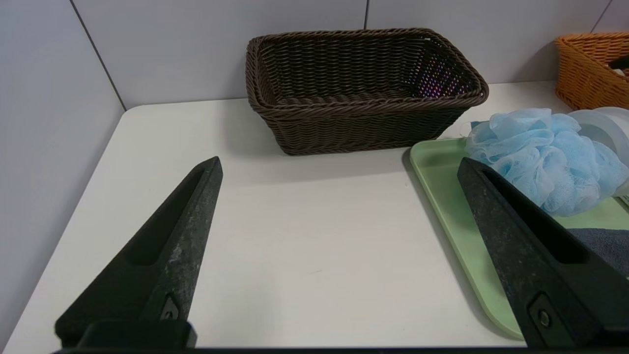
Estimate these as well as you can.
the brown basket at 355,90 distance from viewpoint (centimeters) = 54.0
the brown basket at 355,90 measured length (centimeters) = 29.1
